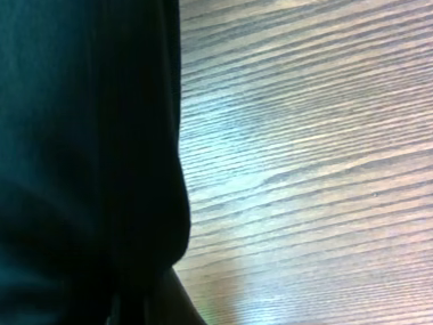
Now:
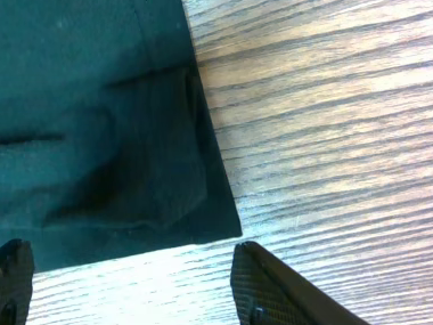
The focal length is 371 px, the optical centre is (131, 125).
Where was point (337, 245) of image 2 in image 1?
[283, 63]
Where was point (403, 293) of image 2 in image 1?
[335, 106]
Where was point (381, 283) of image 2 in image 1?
[317, 97]
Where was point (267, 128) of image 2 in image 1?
out of view
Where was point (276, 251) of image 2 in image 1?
[229, 71]
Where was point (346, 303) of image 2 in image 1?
[288, 118]
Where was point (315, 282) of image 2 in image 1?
[261, 99]
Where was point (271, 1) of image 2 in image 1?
out of view
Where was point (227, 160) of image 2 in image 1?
out of view
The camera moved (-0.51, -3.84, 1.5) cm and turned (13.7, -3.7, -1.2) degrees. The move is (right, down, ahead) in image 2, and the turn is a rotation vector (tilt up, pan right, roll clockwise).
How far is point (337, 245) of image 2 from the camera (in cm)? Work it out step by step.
Same point in image 1: (283, 63)
Lens distortion: small
With the camera's turn undone = (283, 63) rotated by (-13.7, 3.7, 1.2) degrees = (310, 155)
Parallax in y = 155 - 245 = -90 px
Pixels from centre = 155 - 125 = 30 px
Depth = (focal length × move down - pixels from centre × move ahead) / parallax = (371 × (-3.84) - 30 × 1.5) / (-90) = (-1424.64 - 45) / (-90) = -1469.64 / (-90) = 16.3 cm
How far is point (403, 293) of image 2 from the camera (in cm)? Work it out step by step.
Same point in image 1: (335, 106)
Lens distortion: too large to triangulate
Depth ≈ 16.4 cm
